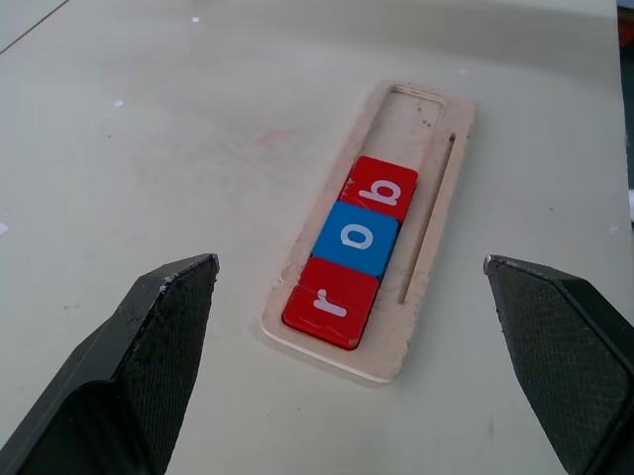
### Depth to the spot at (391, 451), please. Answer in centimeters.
About 13.7 cm from the camera.

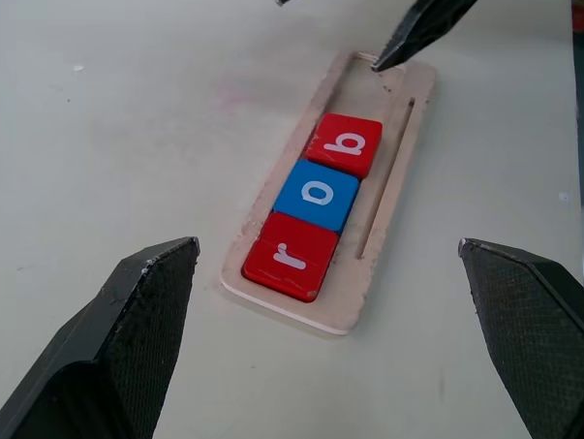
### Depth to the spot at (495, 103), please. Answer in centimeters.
About 22.2 cm from the camera.

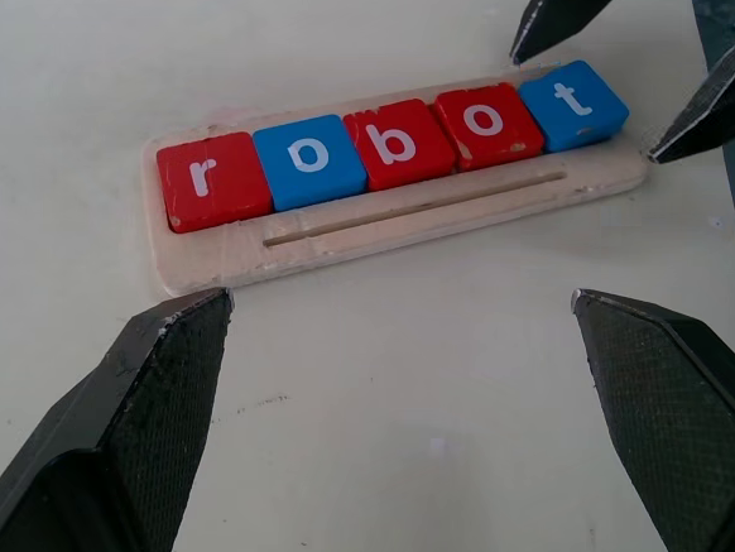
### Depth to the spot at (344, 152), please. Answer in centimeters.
About 16.4 cm from the camera.

